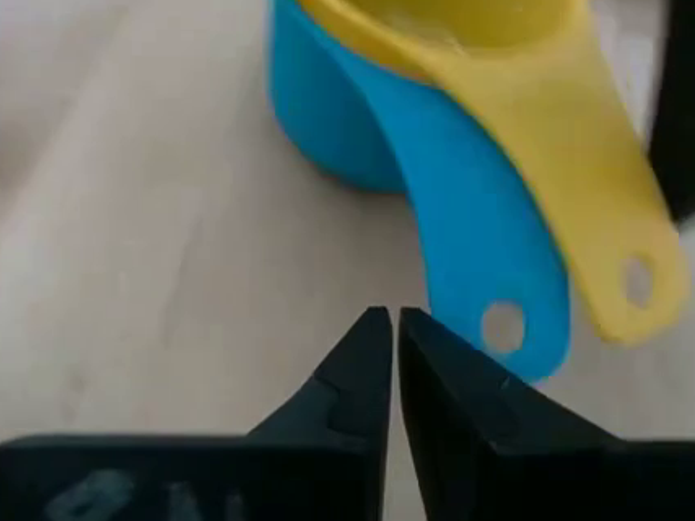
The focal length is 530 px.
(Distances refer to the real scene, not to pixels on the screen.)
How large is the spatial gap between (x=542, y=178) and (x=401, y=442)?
7.0cm

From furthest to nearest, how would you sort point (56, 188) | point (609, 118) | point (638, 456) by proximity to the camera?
point (56, 188) > point (609, 118) > point (638, 456)

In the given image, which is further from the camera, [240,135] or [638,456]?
[240,135]

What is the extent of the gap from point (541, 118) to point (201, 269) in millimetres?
91

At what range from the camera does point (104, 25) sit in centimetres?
17.2

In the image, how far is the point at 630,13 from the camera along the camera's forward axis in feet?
0.761

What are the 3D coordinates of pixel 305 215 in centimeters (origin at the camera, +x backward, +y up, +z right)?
(-15.3, 1.3, -1.2)

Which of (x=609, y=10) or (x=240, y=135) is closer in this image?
(x=240, y=135)

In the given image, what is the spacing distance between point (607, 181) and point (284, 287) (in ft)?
0.270

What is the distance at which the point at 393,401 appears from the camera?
13.2cm

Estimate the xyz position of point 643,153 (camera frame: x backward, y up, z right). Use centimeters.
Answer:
(-11.9, 2.4, 6.7)

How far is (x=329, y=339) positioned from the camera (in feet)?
0.451

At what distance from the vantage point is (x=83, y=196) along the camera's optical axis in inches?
5.61

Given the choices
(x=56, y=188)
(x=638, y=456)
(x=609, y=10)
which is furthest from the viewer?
(x=609, y=10)

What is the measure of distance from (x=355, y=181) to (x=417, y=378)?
81 mm

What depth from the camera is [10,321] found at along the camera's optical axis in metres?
0.124

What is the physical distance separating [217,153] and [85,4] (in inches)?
3.02

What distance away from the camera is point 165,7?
7.12 inches

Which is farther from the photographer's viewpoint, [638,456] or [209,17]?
[209,17]

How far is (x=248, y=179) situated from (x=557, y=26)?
3.59 inches

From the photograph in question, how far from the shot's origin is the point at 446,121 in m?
0.107

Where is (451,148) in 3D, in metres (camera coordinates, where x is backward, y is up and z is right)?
(-0.106, 0.023, 0.021)

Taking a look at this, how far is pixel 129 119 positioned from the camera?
15.7 centimetres
